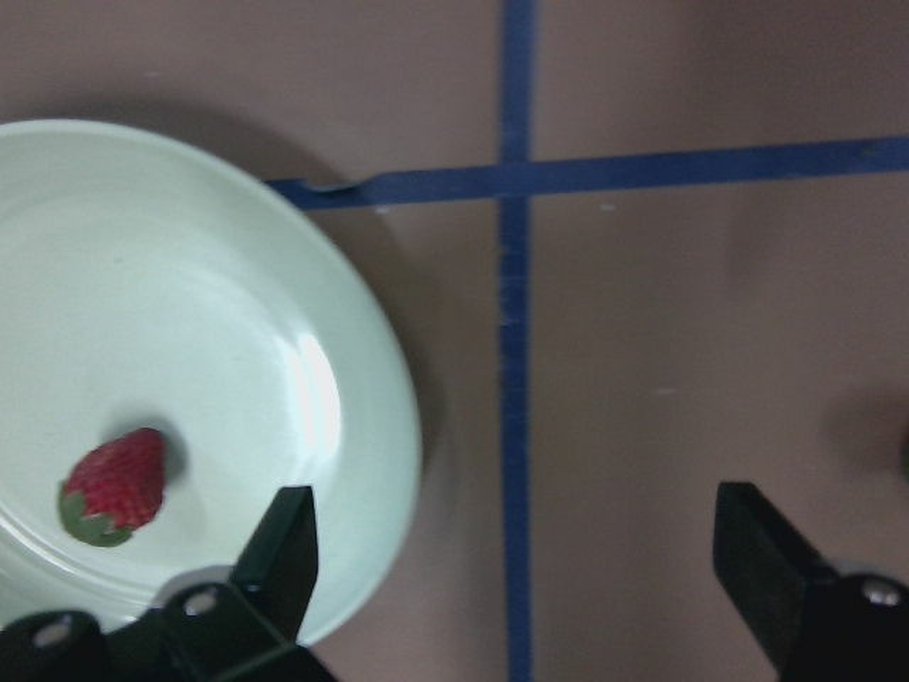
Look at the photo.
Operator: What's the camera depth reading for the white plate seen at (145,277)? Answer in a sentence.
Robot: From the look of it, the white plate seen at (145,277) is 20.8 centimetres from the camera.
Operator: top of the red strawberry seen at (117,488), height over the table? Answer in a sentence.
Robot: The top of the red strawberry seen at (117,488) is 3.3 centimetres above the table.
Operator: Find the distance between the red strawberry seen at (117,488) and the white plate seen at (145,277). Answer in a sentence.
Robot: Measured point to point, the red strawberry seen at (117,488) and the white plate seen at (145,277) are 6.9 centimetres apart.
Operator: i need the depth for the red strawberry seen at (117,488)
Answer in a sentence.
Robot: Along the camera's viewing axis, the red strawberry seen at (117,488) is 21.4 centimetres out.
